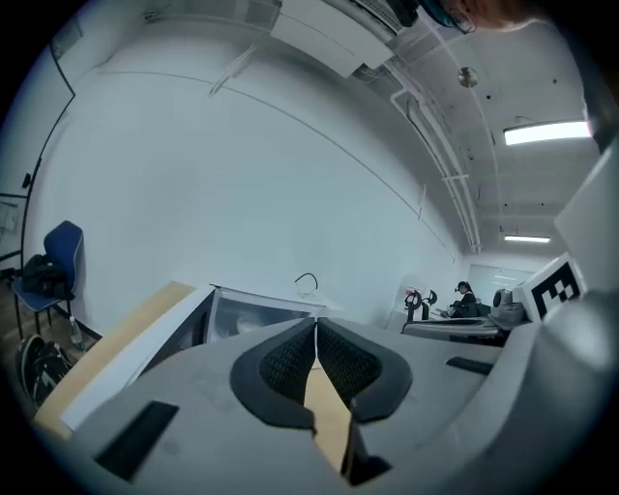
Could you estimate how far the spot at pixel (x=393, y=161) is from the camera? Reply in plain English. The spot at pixel (x=393, y=161) is at a depth of 1.410 m.
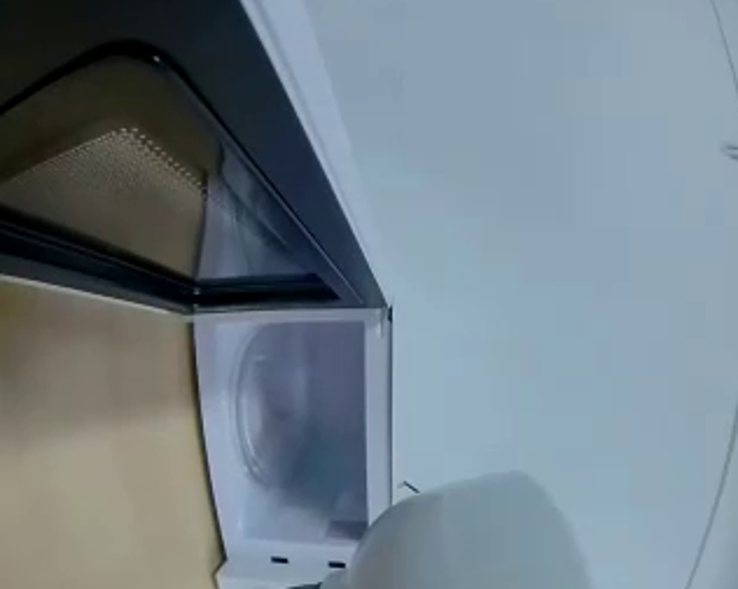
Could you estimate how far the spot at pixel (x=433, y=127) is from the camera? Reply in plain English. The spot at pixel (x=433, y=127) is at a depth of 0.923 m.
